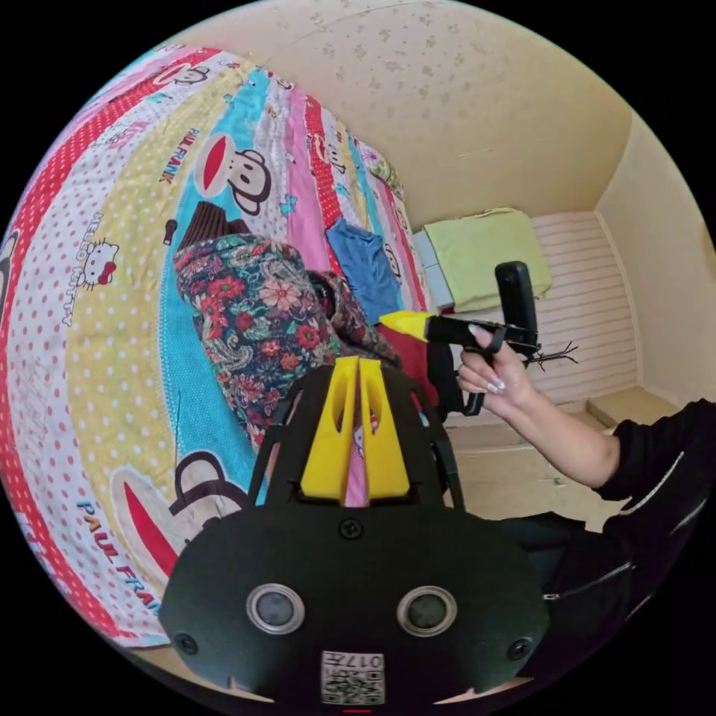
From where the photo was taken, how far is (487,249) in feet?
4.569

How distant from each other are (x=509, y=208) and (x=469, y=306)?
1016mm

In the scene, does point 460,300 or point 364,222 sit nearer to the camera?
point 364,222

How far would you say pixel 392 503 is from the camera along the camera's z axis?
60 mm

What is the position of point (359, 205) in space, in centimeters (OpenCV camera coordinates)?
(-0.5, -51.0, 55.7)

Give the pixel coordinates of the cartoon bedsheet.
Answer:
(112,313)

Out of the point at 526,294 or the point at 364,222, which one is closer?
the point at 526,294

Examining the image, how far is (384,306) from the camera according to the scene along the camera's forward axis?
49.8 centimetres

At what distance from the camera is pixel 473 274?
57.92 inches

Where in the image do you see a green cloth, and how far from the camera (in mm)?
(484, 253), 1409 mm

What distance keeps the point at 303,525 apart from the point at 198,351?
20.6cm

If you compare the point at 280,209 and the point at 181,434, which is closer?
the point at 181,434

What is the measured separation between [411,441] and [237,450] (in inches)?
7.80

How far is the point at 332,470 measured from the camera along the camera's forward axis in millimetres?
67

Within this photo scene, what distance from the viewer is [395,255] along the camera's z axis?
0.724 meters

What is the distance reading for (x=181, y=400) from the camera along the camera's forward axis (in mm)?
154

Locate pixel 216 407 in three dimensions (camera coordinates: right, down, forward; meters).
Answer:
(-0.147, 0.042, 0.184)

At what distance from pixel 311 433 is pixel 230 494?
0.591 feet

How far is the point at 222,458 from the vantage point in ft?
0.574

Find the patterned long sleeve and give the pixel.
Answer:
(253, 313)
